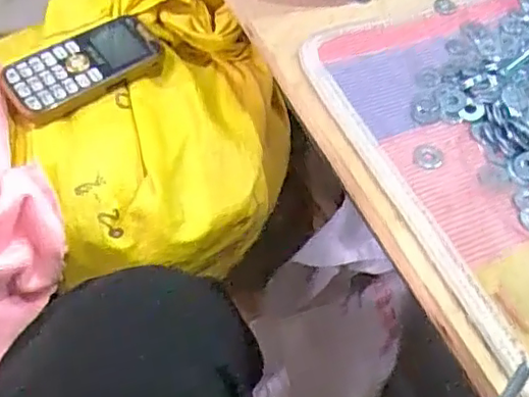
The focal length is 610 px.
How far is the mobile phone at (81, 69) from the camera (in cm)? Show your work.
Opposite edges: (9, 102), (151, 32)
Actual size across the line of sight ≈ 13.3 cm
Apparent size = sqrt((151 - 9)^2 + (102 - 32)^2) = 158 px
Distance = focal length * actual size / apparent size = 610 * 13.3 / 158 = 51.3 cm
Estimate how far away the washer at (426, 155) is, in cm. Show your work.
Opposite edges: (412, 157), (443, 157)
Actual size across the line of sight ≈ 2.0 cm
Apparent size = 443 - 412 = 31 px
Distance = focal length * actual size / apparent size = 610 * 2.0 / 31 = 39.4 cm
